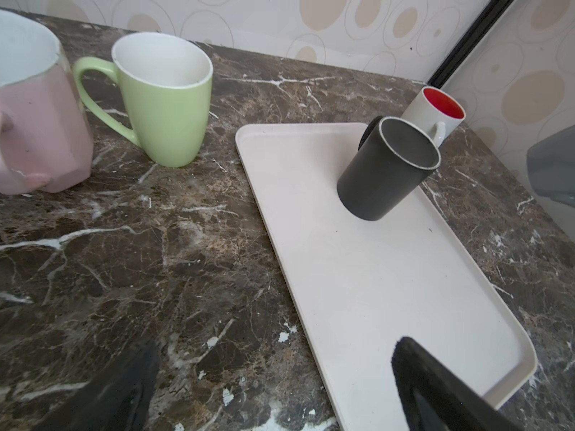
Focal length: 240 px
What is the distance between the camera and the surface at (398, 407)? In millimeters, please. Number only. 223
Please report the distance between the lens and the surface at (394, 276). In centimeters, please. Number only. 29.9
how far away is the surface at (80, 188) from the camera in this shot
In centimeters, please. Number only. 23.0
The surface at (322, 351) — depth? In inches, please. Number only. 8.9
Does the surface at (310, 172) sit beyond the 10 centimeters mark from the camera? Yep
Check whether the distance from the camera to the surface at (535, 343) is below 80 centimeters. Yep
